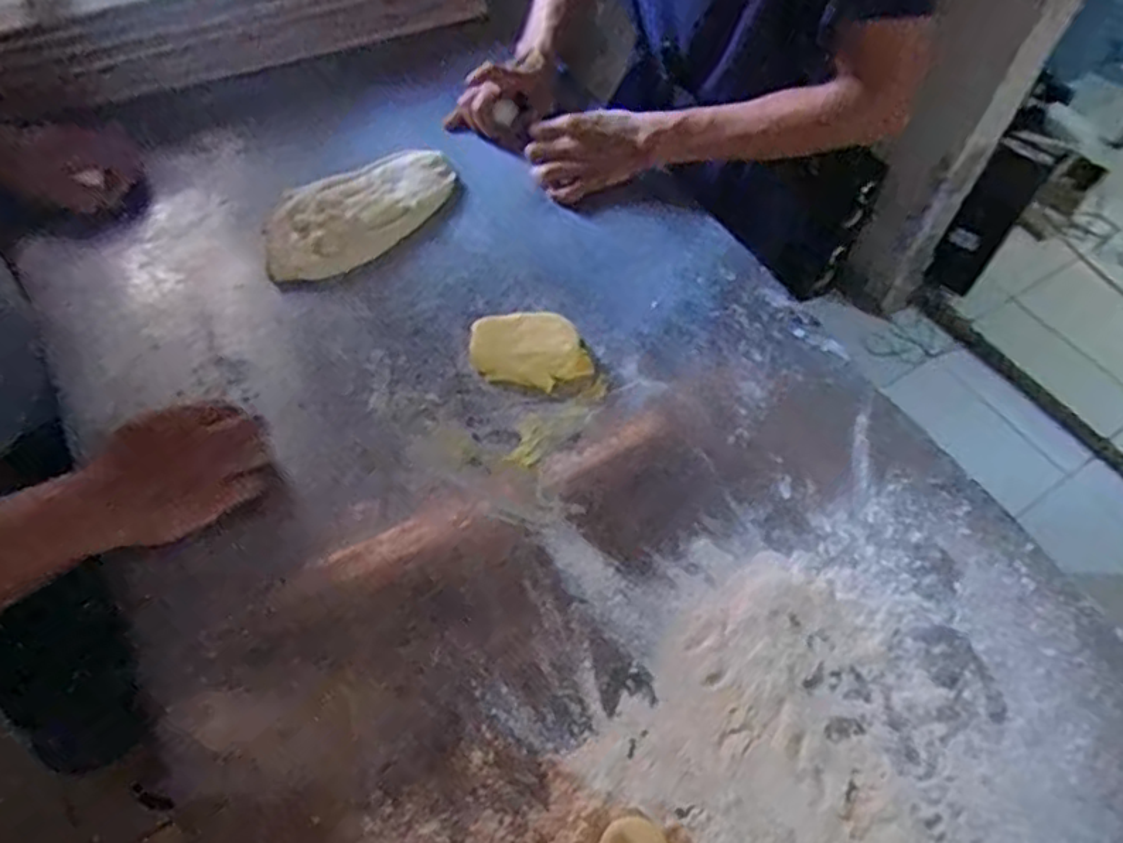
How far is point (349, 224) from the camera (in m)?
0.775
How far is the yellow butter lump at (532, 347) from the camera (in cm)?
68.7
